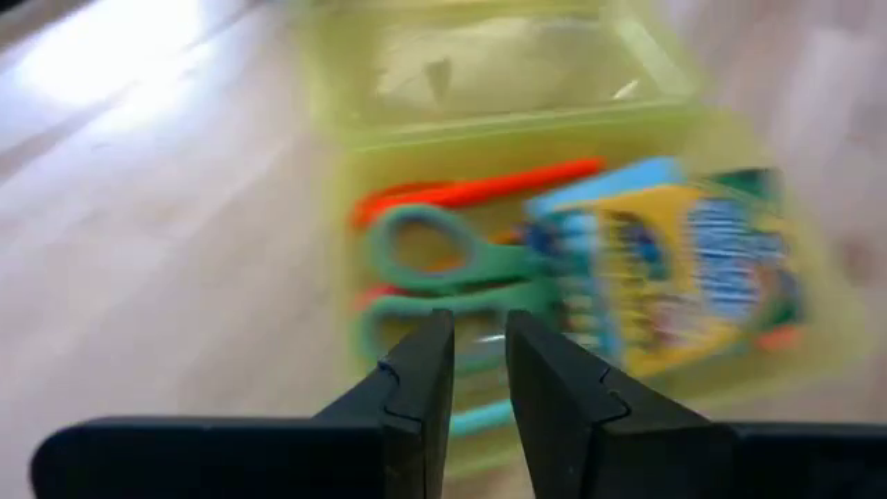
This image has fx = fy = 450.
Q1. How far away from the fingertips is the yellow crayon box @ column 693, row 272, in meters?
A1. 0.134 m

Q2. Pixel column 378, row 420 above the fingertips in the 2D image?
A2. no

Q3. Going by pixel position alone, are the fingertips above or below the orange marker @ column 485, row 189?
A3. below

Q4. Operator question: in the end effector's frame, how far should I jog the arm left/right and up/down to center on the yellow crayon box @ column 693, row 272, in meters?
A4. 0.100 m to the right and 0.020 m down

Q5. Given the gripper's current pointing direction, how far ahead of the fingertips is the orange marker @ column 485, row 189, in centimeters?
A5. 13.8 cm

